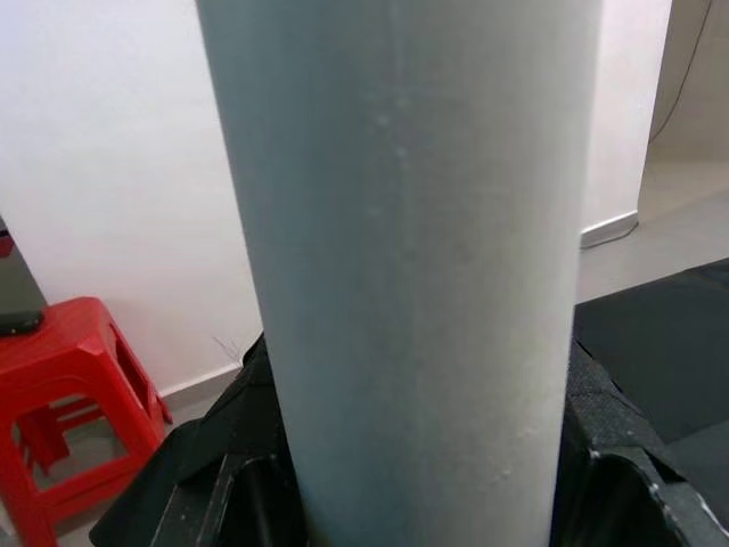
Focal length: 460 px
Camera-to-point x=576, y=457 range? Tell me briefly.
Around 6.0cm.
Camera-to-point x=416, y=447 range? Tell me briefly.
Around 5.5cm.
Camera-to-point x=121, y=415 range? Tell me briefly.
Around 91.8cm.
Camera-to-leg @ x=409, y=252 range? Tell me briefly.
Around 5.3cm.
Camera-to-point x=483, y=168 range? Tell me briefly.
Around 5.0cm.
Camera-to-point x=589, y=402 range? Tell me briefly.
Around 6.5cm.
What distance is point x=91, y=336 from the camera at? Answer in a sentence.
It's 86.5cm away.
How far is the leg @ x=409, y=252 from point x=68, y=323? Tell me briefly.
Roughly 105.8cm.
